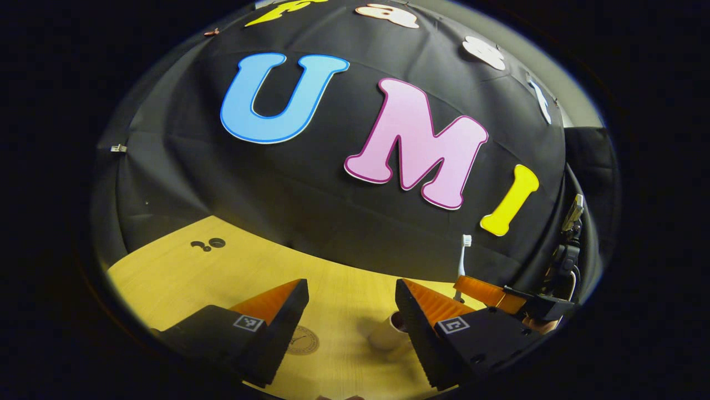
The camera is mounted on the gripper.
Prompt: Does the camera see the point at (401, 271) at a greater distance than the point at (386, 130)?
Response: Yes.

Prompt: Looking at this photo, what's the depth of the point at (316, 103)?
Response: 14.0 in.

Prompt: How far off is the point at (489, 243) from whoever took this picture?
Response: 20.4 in.

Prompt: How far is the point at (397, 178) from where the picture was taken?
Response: 17.0 in.

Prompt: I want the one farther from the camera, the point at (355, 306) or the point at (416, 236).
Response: The point at (416, 236).

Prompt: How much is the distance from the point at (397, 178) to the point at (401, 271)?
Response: 14.8 in.

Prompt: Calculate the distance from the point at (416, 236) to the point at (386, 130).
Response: 13.7 in.

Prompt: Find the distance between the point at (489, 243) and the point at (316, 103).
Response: 30.3 in.

